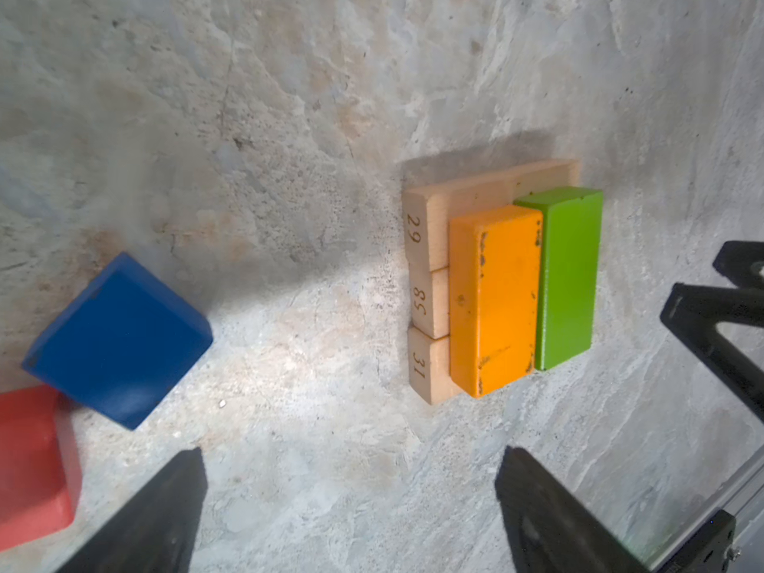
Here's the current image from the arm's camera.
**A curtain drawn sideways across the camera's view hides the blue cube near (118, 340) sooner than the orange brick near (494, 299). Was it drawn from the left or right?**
left

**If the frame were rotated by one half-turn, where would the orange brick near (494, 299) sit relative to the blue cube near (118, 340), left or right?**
left

